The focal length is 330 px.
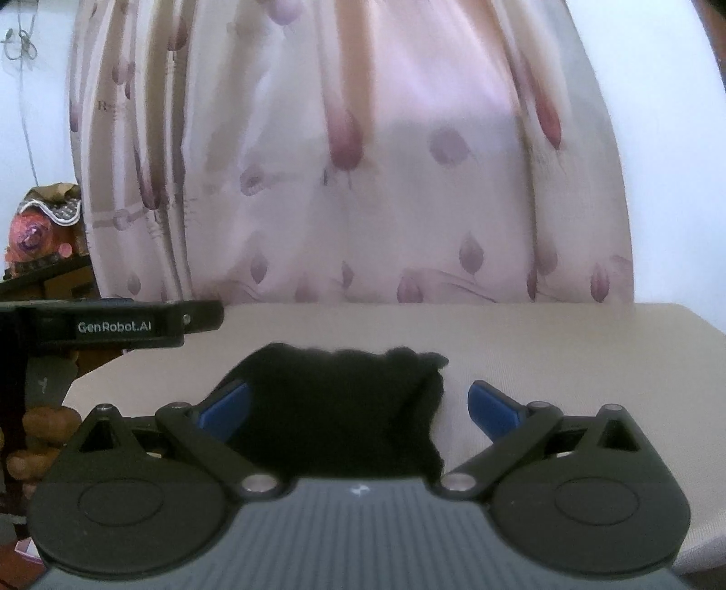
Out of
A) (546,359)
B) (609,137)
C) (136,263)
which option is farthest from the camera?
(136,263)

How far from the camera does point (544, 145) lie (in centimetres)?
51.8

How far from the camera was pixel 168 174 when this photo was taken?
752mm

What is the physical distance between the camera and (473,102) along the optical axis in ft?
1.901

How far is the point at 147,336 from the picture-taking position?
151mm

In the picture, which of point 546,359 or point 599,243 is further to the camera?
point 599,243

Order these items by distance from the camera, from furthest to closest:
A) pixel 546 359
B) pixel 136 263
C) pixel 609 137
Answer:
pixel 136 263, pixel 609 137, pixel 546 359

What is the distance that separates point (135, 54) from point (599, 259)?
139.5 cm

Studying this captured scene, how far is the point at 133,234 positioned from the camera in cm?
93.3

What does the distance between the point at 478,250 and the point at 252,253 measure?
21.67 inches

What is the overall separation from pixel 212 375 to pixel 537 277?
649 mm

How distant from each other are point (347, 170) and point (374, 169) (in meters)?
0.056

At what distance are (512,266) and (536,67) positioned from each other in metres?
0.422

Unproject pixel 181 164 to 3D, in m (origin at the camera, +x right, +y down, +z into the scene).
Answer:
(-0.464, -0.357, 0.745)

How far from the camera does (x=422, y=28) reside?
1.759ft

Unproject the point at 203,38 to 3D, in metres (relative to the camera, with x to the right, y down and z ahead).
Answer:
(-0.407, -0.685, 0.614)

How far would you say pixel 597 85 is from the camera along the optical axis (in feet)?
1.557

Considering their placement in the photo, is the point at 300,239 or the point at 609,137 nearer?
the point at 609,137

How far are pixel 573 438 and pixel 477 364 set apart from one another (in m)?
0.401

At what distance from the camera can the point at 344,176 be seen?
654 mm

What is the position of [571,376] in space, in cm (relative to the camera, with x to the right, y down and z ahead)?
(27.6, 9.7, 37.9)

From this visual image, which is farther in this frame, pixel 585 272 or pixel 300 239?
pixel 300 239

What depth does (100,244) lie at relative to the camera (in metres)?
0.886
